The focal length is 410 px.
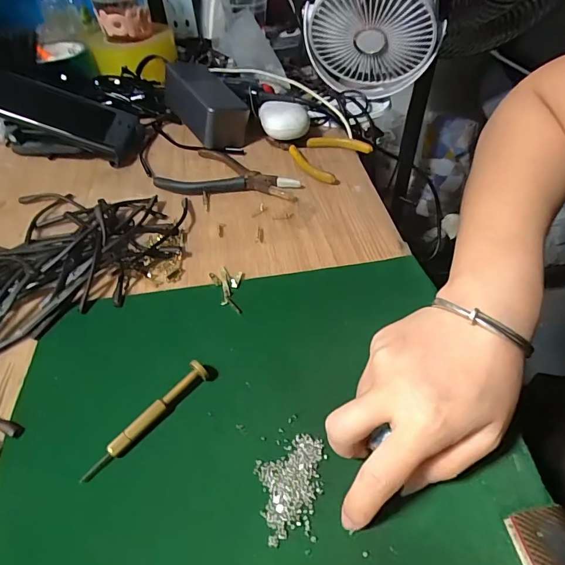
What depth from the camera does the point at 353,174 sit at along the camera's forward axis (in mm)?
449

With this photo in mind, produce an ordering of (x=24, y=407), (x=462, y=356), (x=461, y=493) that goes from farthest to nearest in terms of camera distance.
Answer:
1. (x=24, y=407)
2. (x=461, y=493)
3. (x=462, y=356)

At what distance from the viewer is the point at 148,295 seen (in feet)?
1.116

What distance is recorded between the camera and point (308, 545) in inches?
8.45

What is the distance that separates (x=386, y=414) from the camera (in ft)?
0.675

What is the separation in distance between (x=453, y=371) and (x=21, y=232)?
0.413 metres

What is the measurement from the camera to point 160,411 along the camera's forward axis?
0.859ft

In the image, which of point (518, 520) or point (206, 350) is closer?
point (518, 520)

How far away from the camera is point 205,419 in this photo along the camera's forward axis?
263mm

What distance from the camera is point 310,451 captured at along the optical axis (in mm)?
246

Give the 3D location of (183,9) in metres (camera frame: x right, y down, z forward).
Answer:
(-0.169, -0.464, 0.692)

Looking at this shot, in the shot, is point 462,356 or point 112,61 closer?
point 462,356

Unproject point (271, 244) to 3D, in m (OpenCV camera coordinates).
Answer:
(-0.010, -0.035, 0.377)

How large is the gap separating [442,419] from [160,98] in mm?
556

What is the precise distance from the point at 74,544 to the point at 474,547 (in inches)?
8.32

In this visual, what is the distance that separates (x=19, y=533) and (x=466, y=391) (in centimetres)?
25.1

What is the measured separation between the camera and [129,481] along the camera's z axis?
240 mm

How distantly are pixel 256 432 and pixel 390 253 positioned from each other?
0.194m

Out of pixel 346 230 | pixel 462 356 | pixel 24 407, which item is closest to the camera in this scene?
pixel 462 356

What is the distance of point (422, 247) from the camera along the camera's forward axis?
2.846 ft

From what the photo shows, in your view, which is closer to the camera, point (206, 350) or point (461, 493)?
point (461, 493)

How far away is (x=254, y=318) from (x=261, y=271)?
0.172 feet

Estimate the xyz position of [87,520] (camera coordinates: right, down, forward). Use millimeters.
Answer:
(-108, 132, 227)
